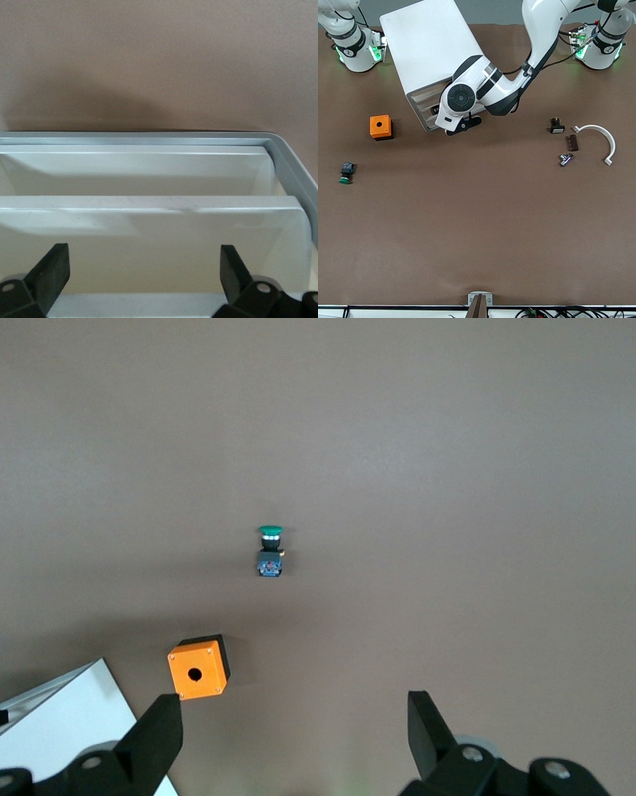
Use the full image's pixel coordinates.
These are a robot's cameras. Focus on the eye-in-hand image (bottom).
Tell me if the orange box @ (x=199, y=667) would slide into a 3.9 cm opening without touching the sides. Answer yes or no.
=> no
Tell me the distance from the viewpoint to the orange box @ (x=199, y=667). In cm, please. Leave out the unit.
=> 59.8
